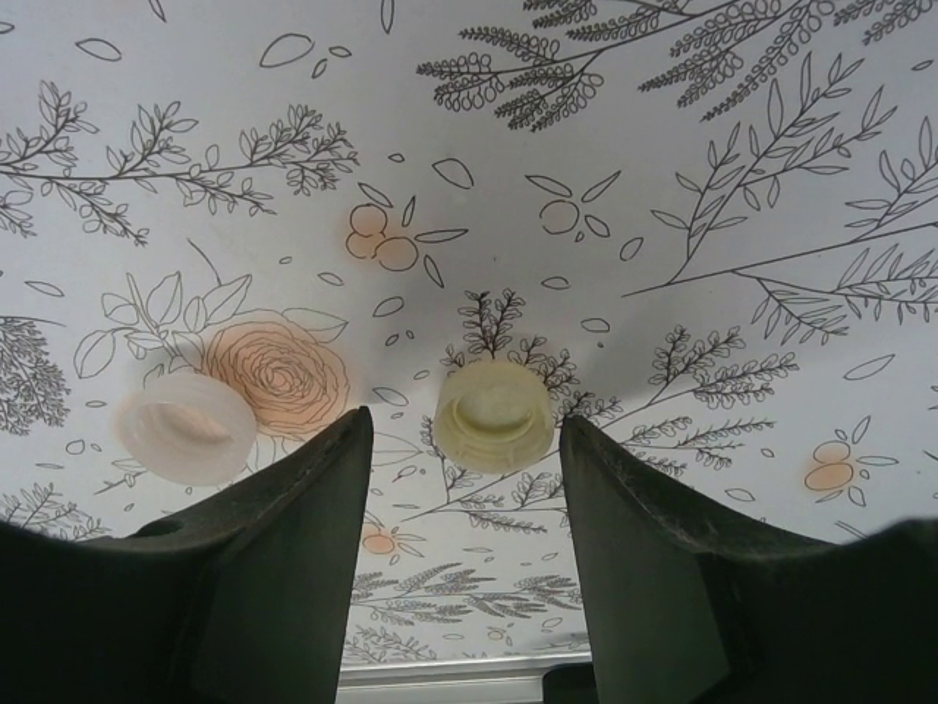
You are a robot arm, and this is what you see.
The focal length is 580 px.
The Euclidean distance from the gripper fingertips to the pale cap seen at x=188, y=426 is seven centimetres.
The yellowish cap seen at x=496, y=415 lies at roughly fifteen centimetres from the camera.
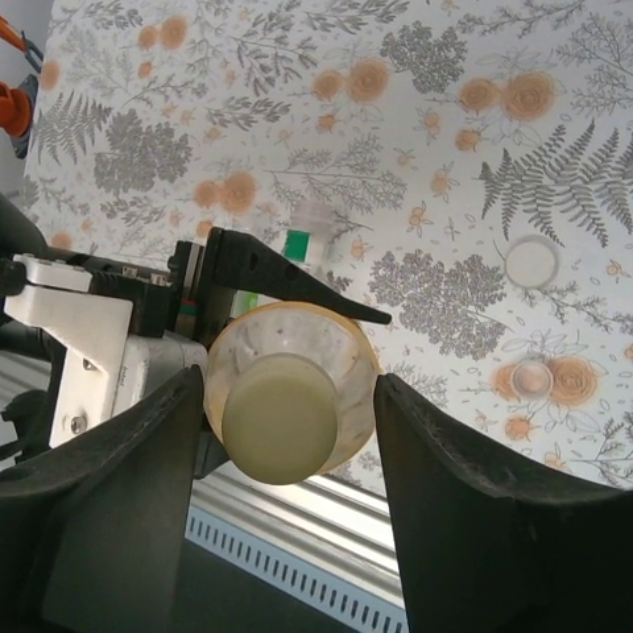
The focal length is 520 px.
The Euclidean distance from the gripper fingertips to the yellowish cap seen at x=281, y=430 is two centimetres.
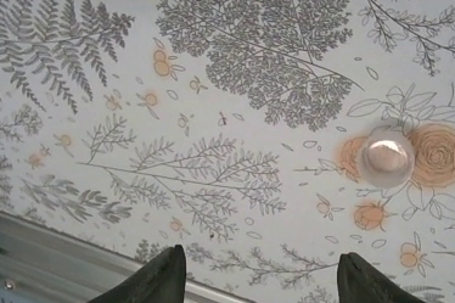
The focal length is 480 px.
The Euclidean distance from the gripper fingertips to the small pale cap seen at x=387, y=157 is sixteen centimetres.
